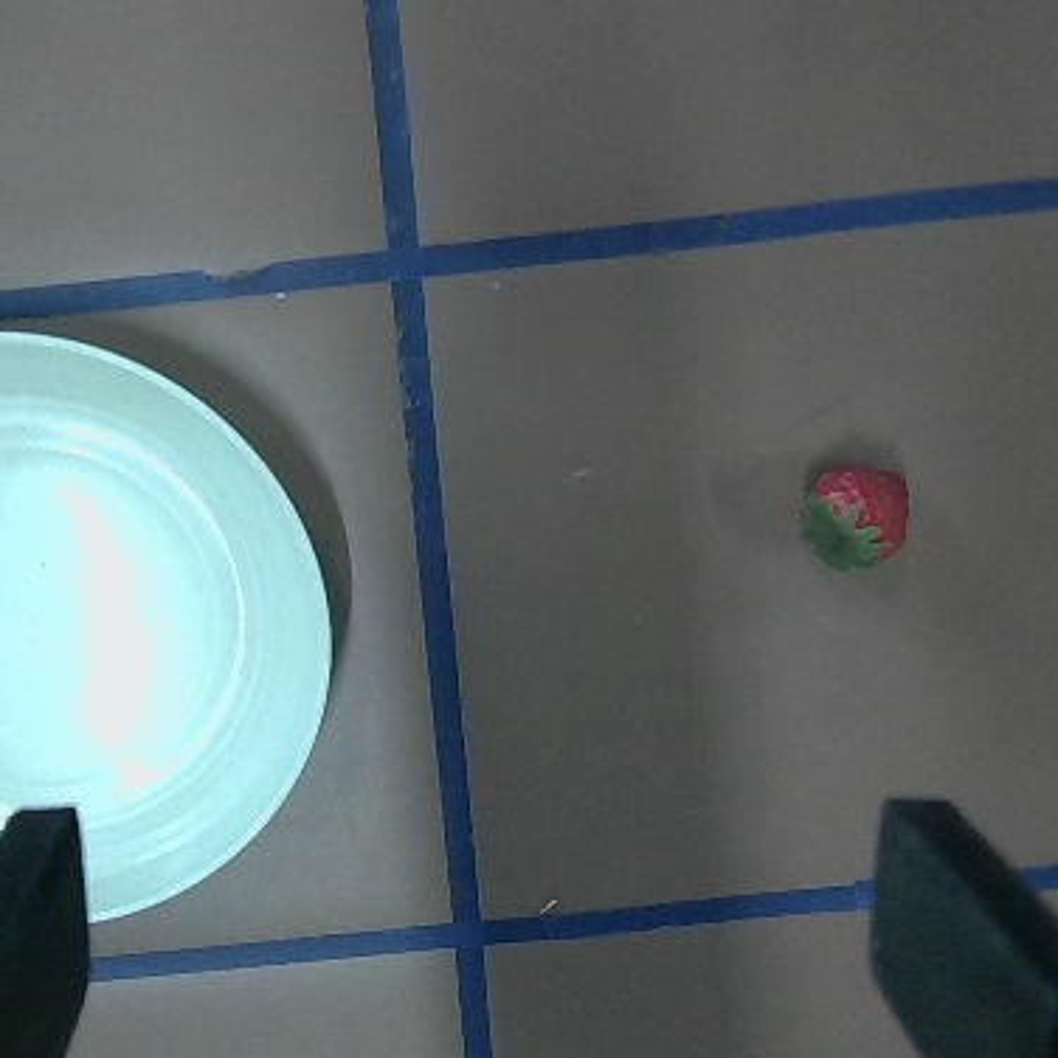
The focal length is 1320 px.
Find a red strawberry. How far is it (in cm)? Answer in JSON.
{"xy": [856, 510], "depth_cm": 40.6}
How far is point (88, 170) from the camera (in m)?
0.409
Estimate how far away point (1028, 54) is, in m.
0.403
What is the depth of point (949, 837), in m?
0.132
